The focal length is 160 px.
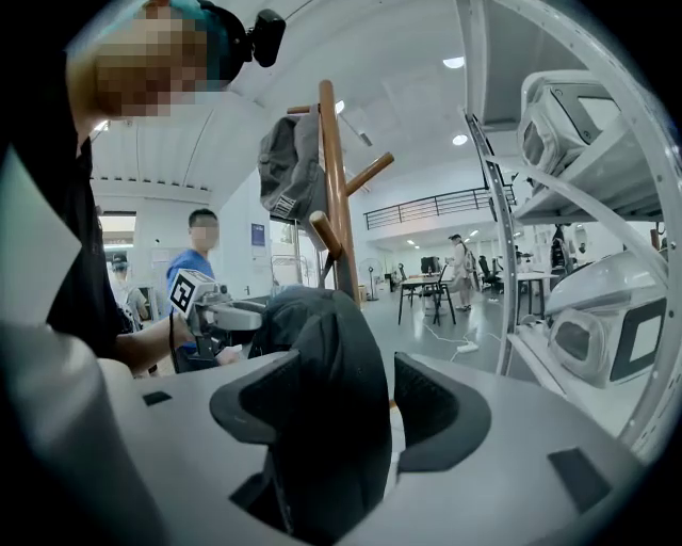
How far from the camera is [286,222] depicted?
3.92 meters

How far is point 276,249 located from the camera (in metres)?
3.63

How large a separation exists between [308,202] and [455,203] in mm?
5873

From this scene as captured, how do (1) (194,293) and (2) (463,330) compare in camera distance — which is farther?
(2) (463,330)

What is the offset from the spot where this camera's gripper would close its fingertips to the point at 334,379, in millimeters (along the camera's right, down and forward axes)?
(1, 8, -22)

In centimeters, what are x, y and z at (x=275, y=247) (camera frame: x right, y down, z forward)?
(-160.6, -61.3, 360.2)

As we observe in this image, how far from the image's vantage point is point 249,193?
2.81m

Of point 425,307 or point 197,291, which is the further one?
point 425,307

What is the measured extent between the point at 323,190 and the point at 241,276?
9.890ft

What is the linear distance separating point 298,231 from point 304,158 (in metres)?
4.32

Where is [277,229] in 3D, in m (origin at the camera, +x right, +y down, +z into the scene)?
(-1.606, -1.074, 3.683)

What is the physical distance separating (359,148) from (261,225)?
3.60 meters

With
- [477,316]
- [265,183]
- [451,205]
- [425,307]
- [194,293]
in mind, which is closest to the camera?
[194,293]

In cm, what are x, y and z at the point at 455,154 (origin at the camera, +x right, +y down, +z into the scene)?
(335.6, -359.8, 358.4)

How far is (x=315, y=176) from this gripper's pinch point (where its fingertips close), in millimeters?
259

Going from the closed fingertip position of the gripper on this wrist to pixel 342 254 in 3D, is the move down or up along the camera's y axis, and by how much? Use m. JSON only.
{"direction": "up", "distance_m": 0.081}

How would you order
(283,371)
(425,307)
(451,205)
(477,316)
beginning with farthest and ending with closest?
(451,205) > (425,307) > (477,316) > (283,371)

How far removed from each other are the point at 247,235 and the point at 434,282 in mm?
3523

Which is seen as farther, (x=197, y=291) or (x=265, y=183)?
(x=265, y=183)

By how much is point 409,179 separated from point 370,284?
3.93 meters

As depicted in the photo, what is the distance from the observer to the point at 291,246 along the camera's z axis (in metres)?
4.05

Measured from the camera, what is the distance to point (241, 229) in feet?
8.80

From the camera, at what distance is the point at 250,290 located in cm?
278.0

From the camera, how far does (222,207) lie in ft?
7.44

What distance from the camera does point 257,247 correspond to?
9.687 feet

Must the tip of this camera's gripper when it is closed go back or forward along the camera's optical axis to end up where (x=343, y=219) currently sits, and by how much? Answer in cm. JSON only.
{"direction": "forward", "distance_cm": 13.1}

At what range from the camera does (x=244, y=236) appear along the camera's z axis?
2735 millimetres
